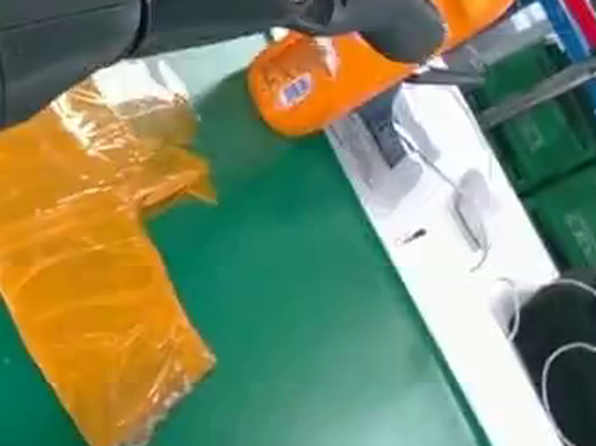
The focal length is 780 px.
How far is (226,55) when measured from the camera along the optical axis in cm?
73.6

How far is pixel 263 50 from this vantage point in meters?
0.798

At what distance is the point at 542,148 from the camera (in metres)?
2.471

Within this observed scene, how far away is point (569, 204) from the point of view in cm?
239.7
